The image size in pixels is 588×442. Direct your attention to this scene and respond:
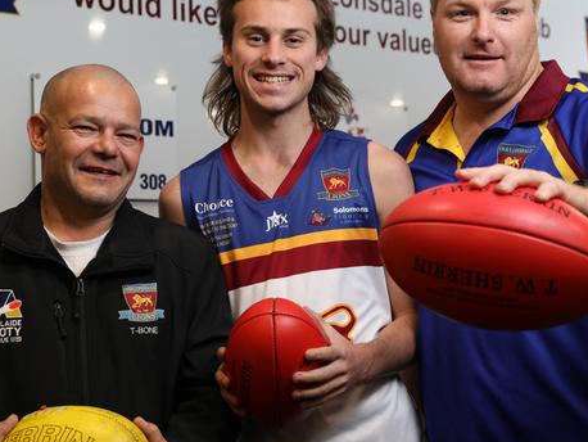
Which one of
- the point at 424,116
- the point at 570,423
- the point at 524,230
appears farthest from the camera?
the point at 424,116

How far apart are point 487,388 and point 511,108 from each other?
580 millimetres

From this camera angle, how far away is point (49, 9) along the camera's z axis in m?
2.70

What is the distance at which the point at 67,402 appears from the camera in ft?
4.78

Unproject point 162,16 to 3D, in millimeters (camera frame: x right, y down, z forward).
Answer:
(-475, -738, 2903)

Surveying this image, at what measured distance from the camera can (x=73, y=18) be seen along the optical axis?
8.99ft

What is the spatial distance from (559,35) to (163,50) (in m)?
2.03

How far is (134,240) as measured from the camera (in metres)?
1.58

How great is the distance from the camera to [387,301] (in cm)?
168

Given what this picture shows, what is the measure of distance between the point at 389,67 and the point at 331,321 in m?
2.01

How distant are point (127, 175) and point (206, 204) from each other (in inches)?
7.7

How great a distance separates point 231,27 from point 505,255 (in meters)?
0.94

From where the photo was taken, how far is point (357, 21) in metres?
3.32

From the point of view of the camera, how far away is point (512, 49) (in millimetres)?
1645

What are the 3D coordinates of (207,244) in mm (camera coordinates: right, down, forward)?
(-180, 49, 1666)

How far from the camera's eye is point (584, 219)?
47.6 inches

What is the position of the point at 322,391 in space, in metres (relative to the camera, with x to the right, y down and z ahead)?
(0.05, 0.30, 1.42)

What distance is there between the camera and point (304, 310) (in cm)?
147

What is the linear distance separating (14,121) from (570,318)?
1987 millimetres

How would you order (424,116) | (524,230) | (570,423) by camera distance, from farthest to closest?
(424,116)
(570,423)
(524,230)

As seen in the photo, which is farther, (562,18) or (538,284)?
(562,18)

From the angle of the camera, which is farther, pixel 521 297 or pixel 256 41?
pixel 256 41

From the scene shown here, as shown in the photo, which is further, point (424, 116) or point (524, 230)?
point (424, 116)
